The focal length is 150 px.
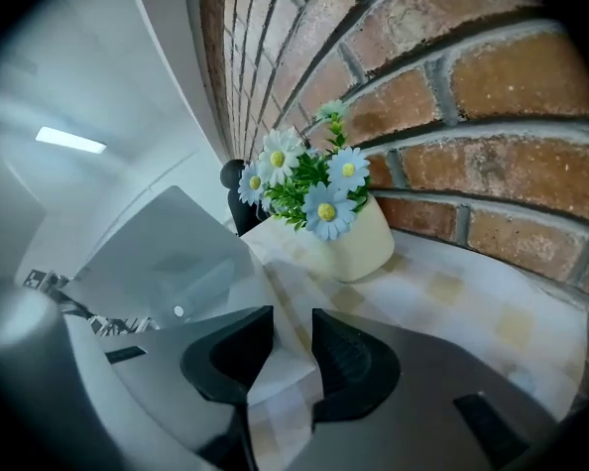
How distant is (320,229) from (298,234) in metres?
0.26

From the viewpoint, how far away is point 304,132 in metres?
0.23

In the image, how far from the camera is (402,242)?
6.69 inches

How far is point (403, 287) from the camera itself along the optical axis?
5.02 inches

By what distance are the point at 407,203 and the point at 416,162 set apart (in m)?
0.05

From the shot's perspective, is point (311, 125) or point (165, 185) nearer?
point (311, 125)

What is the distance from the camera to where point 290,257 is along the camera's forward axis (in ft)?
0.97

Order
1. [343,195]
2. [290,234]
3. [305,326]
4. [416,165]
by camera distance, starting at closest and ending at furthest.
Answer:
1. [343,195]
2. [416,165]
3. [305,326]
4. [290,234]

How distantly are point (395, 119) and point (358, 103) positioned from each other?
0.04 m

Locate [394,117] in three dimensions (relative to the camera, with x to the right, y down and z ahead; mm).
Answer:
(92, -110, 102)

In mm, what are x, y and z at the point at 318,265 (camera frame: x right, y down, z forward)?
(38, 47, 231)

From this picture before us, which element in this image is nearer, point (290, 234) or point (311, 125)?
point (311, 125)

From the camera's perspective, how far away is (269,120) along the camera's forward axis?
0.31 m

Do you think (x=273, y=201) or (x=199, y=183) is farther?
(x=199, y=183)

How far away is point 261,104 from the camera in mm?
289

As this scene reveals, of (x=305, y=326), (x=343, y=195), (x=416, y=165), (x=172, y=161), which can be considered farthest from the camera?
(x=172, y=161)

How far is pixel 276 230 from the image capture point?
0.49 m

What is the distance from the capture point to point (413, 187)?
0.13m

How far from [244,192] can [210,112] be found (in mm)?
983

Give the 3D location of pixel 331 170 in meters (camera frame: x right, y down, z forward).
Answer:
(0.030, -0.054, 0.116)

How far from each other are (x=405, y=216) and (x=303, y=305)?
172mm

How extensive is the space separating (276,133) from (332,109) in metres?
0.09

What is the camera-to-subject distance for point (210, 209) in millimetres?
2691
